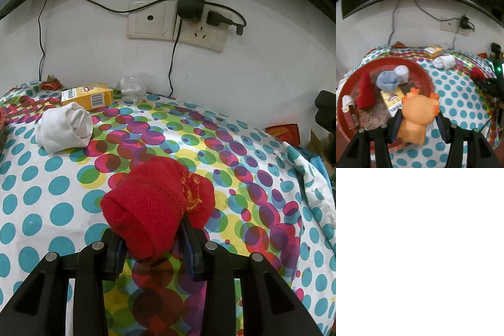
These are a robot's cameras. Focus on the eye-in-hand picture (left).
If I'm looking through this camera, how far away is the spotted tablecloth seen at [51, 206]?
roughly 4.5 inches

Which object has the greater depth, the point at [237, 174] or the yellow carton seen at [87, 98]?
the yellow carton seen at [87, 98]

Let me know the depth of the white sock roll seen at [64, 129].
roughly 5.2 inches

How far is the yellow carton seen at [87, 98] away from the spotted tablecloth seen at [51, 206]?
roughly 7.0 inches

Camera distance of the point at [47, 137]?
roughly 5.3 inches

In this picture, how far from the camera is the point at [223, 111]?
roughly 11.0 inches

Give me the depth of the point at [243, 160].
roughly 7.8 inches

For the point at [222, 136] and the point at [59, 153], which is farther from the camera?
the point at [222, 136]

